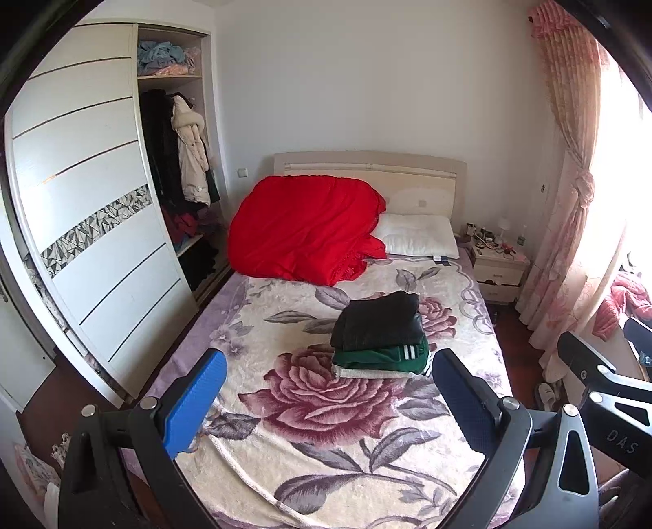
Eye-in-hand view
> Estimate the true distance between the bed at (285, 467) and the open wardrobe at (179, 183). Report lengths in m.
2.56
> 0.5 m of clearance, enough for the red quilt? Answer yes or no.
no
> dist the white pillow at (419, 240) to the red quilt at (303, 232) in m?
0.71
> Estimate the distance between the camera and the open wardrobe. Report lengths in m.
2.10
